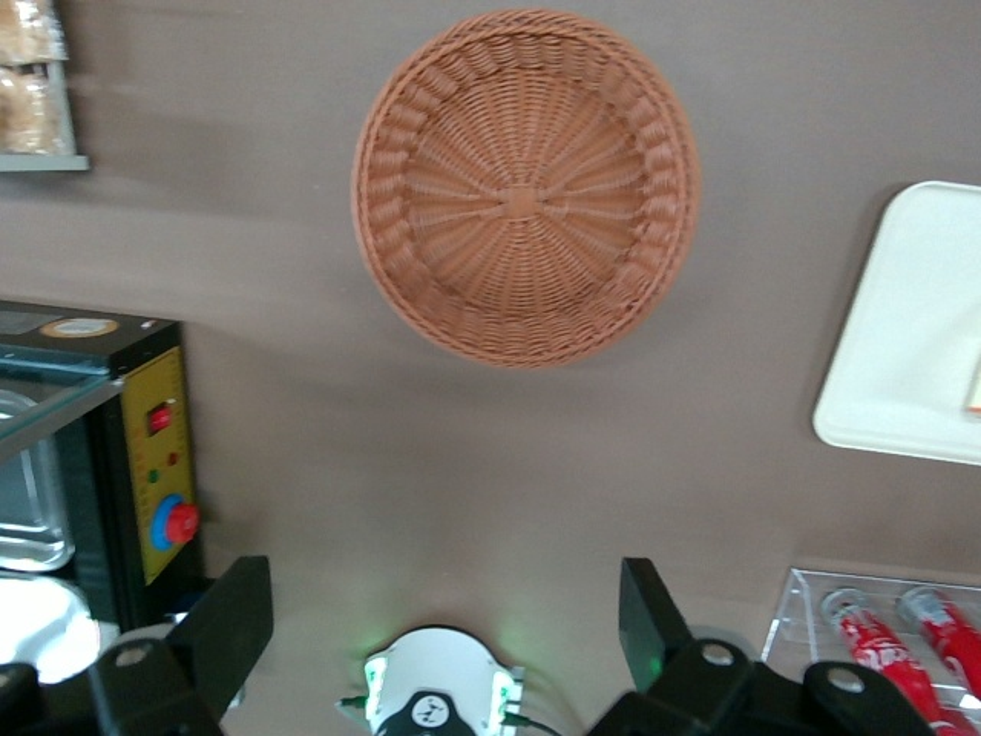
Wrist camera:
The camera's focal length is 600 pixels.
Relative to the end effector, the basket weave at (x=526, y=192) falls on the right.
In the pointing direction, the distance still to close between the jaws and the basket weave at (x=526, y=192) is 411 millimeters.
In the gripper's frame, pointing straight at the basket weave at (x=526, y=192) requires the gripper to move up.
